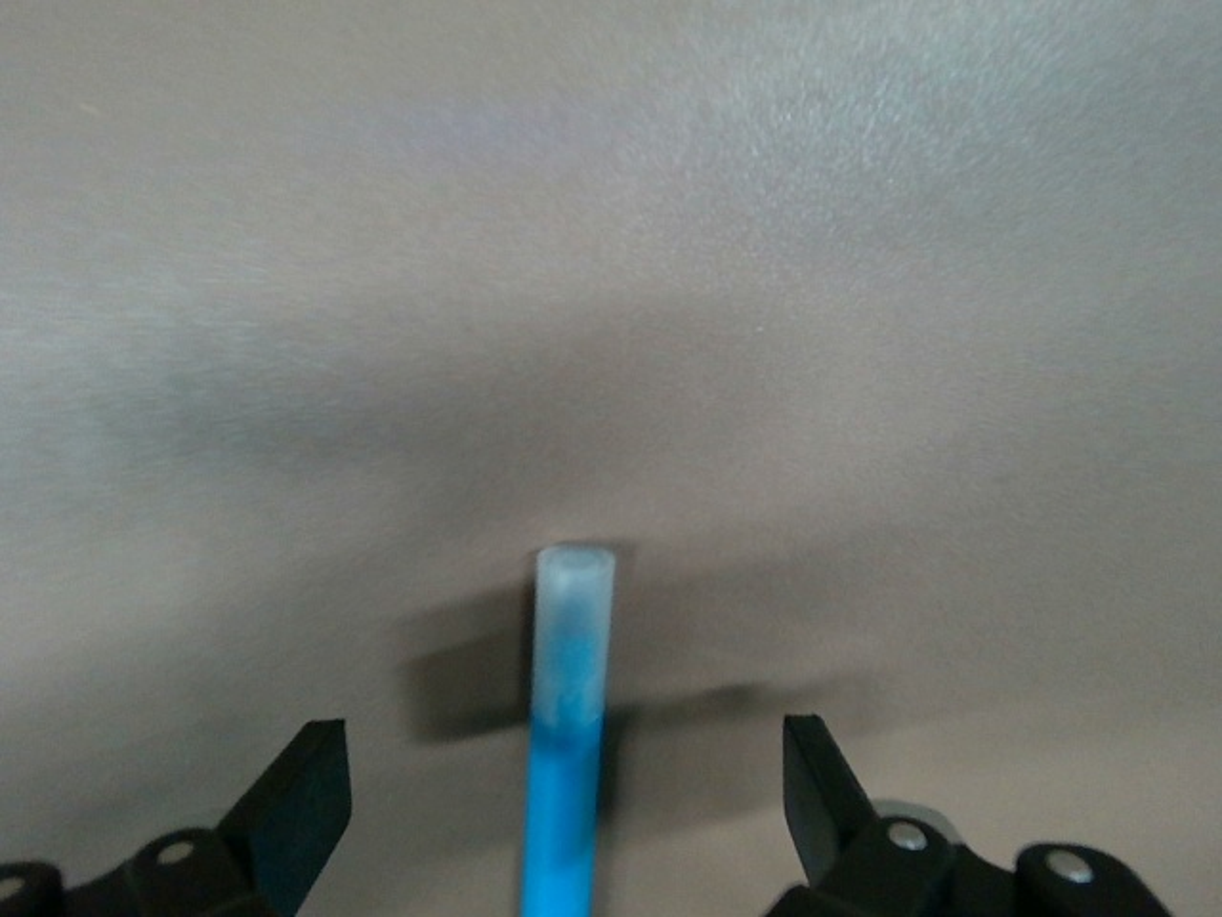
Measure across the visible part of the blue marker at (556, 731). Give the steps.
Real size ~ 1.4 cm
Edges: (531, 730), (600, 733)
Apparent size = sqrt((600 - 531)**2 + (733 - 730)**2) = 69 px
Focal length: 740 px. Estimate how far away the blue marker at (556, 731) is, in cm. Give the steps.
Distance from the camera = focal length * real size / apparent size = 740 * 1.4 / 69 = 15.0 cm
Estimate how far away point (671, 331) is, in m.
0.141
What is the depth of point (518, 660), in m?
0.159
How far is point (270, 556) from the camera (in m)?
0.153
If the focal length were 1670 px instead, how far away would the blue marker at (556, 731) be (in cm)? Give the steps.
Distance from the camera = focal length * real size / apparent size = 1670 * 1.4 / 69 = 33.9 cm
